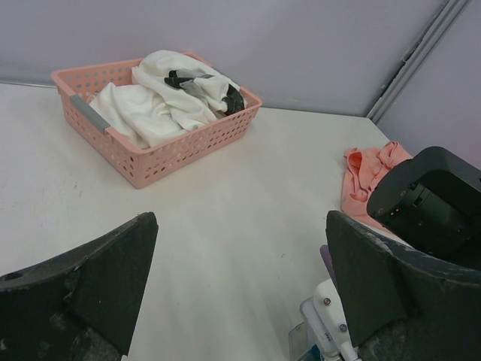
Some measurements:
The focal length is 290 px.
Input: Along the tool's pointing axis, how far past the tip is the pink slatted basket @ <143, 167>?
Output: about 18.7 cm
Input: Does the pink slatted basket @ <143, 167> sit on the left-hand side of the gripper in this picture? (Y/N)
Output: Y
